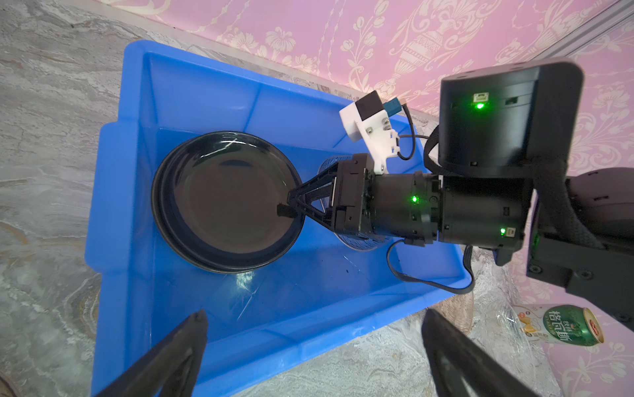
| the blue plastic bin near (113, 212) left/right of gripper | left |
| the glossy black plate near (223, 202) distance along gripper axis (millimetres) | 146 |
| the glossy black plate left/right of gripper | left |
| the blue plastic bin forward distance from tips along the approach axis (millimetres) | 53 |
| Own-frame vertical TCP shift toward the blue plastic bin | up |
